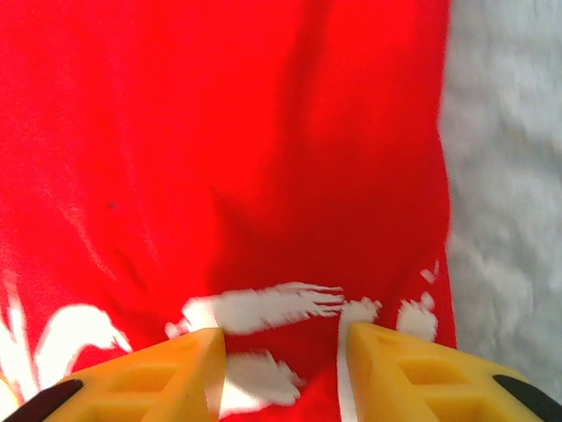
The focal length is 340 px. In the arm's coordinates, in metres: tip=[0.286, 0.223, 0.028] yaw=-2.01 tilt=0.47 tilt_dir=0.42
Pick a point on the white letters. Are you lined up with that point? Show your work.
White letters: at (263, 308)
Where the gripper would land: (287, 339)
Gap right in the image ≈ -0.006 m
Gap up in the image ≈ 0.009 m
Image right, in the arm's axes = (cos(yaw), sin(yaw)) = (cos(-2.01), sin(-2.01)) = (-0.425, -0.905)
Image up, in the arm's axes = (-sin(yaw), cos(yaw)) = (0.905, -0.425)
Move = gap right · image right + gap up · image up = -0.006 · (-0.425, -0.905) + 0.009 · (0.905, -0.425) = (0.011, 0.002) m
Goal = tip + move = (0.286, 0.223) + (0.011, 0.002) = (0.297, 0.225) m
Length of the move = √(0.011² + 0.002²) = 0.011 m
Lined up (within 0.02 m)? 0.011 < 0.02, so yes
